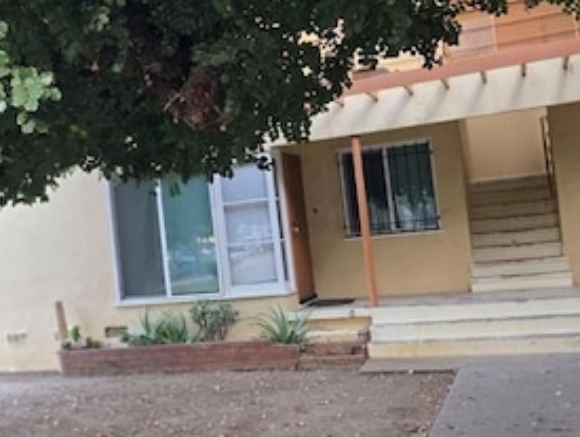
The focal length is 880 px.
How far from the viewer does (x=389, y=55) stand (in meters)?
5.37

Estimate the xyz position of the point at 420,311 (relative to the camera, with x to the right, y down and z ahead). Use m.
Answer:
(1.55, 1.13, 11.26)

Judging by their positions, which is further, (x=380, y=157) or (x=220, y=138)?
(x=380, y=157)

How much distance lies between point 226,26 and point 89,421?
16.6ft

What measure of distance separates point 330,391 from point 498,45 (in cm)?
669

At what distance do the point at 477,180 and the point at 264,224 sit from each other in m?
4.05

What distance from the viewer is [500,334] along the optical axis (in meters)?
10.6

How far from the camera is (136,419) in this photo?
326 inches

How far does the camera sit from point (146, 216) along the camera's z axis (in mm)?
12710

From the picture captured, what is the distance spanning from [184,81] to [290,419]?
396cm

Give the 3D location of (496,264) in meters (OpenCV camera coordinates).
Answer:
(2.76, 0.62, 12.73)

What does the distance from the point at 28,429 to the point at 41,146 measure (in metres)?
3.52

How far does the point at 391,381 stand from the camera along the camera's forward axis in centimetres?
941

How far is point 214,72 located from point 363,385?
5.40m

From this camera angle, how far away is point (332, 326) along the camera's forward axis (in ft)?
38.2

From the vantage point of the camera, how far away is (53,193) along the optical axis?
41.8ft

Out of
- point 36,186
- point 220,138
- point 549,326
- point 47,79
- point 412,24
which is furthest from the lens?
point 549,326

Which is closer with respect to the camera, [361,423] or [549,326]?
[361,423]

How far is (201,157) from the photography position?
242 inches

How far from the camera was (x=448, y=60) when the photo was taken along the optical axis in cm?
1196

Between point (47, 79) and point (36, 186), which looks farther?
point (36, 186)

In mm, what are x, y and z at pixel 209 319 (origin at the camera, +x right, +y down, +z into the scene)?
(-1087, 1362, 11900)

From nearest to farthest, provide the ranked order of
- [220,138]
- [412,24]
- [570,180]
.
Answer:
[412,24]
[220,138]
[570,180]
